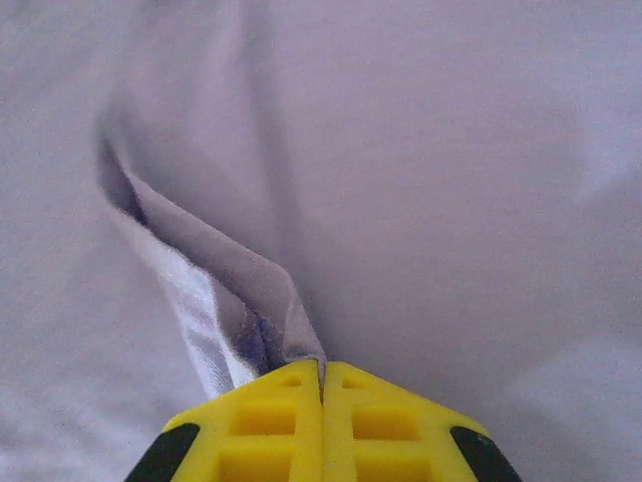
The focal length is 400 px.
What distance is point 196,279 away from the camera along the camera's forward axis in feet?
0.368

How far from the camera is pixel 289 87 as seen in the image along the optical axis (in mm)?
127

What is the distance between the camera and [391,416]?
0.234ft

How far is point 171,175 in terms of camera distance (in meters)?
0.129

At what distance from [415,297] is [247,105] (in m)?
0.080

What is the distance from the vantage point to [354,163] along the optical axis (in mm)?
120

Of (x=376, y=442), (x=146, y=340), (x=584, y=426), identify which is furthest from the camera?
(x=146, y=340)

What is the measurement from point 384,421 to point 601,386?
68 millimetres

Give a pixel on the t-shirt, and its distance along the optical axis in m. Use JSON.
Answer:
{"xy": [211, 272], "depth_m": 0.116}

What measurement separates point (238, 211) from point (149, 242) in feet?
0.093

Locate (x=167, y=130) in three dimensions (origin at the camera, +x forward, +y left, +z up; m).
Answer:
(0.131, 0.051, 0.037)

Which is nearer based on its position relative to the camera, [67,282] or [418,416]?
[418,416]

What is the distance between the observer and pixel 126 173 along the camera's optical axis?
129mm

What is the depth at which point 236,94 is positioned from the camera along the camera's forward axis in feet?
0.425

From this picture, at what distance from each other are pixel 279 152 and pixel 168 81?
0.048 meters

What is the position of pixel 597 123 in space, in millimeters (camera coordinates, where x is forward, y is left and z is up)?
(111, -79, 34)

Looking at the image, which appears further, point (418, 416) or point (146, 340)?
point (146, 340)

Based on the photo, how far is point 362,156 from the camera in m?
0.120
